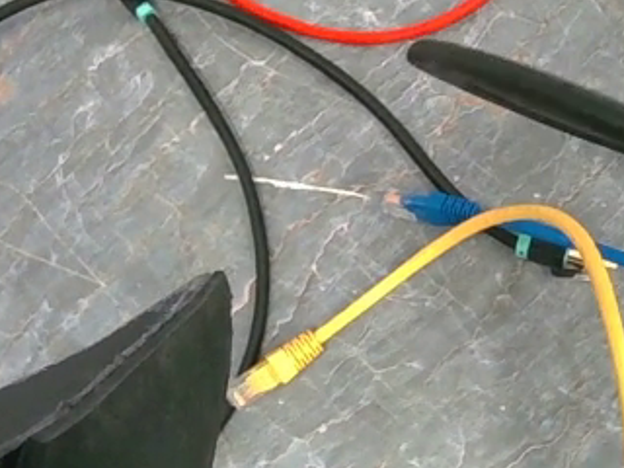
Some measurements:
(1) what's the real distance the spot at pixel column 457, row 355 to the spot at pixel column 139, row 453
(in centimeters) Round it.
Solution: 26
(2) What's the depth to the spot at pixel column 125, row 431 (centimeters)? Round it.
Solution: 10
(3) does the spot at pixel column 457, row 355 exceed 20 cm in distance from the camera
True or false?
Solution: True.
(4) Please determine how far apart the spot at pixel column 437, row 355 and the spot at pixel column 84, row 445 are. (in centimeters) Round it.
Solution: 28
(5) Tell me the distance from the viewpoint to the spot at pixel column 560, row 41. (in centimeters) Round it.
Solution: 37
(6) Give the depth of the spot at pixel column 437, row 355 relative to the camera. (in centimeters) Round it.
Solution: 36
